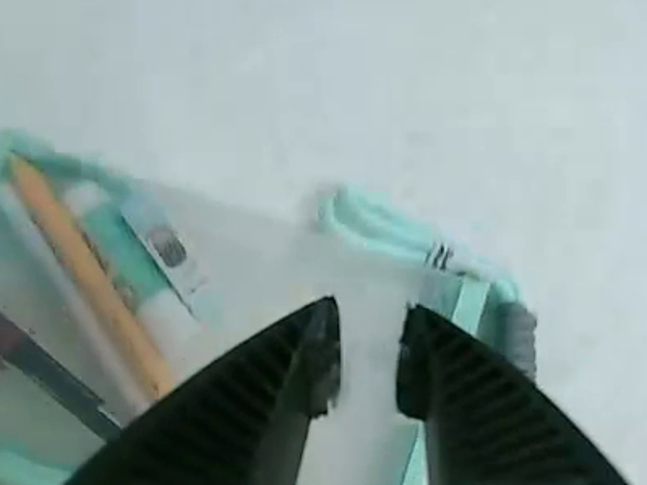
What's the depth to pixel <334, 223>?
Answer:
318 mm
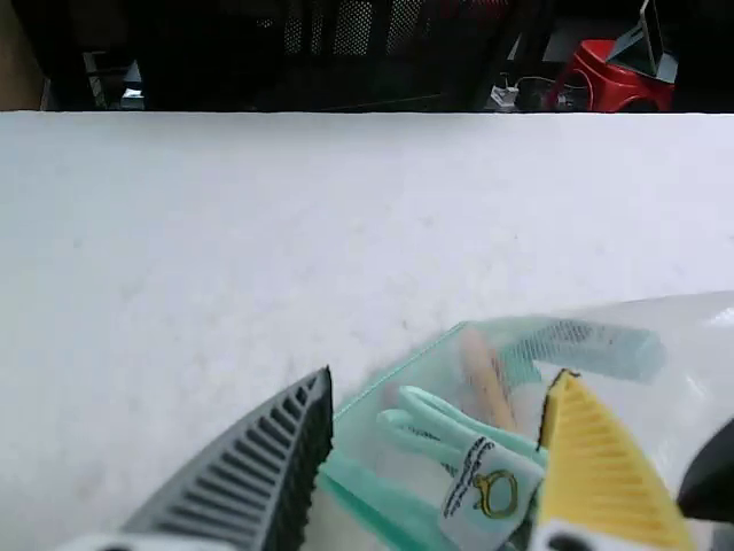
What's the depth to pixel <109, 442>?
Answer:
241 mm
